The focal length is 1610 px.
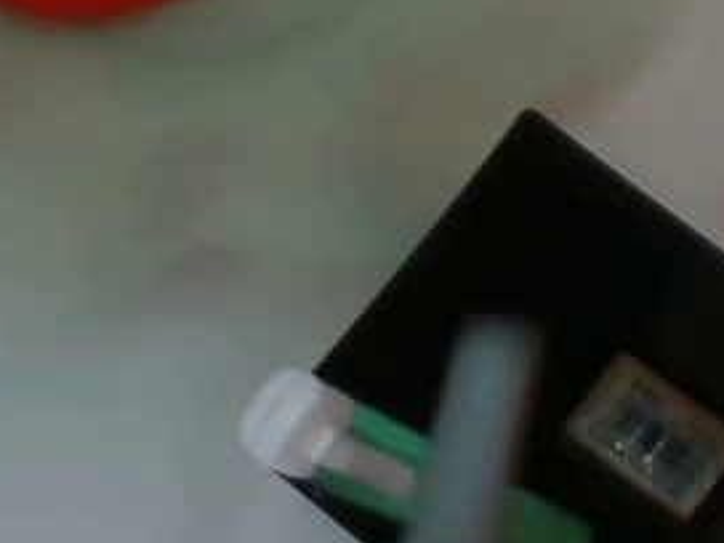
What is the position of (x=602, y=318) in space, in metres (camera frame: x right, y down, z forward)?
(0.050, 0.010, 0.333)

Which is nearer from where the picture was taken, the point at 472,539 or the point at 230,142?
the point at 472,539

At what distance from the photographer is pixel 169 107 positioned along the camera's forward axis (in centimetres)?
37.2

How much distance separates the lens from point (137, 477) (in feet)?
1.179

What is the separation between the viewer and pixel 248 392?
36.1cm

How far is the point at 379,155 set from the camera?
1.207 ft

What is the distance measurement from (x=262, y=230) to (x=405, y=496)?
0.115 m

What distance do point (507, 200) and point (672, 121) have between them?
0.106 m

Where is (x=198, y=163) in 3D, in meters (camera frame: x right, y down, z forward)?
(-0.038, -0.025, 0.370)

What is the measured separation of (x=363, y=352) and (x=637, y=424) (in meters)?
0.102

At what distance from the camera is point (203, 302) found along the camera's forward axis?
14.40 inches

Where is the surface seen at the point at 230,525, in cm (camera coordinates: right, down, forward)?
(-2.9, 5.6, 35.6)

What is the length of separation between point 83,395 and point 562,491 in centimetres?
10.9

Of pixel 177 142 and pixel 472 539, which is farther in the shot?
pixel 177 142

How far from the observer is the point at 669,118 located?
0.367 metres

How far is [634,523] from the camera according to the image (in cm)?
34.2

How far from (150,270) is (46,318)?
26mm

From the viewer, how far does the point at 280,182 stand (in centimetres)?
36.9

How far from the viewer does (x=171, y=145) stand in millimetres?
371

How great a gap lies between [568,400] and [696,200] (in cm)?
5.6
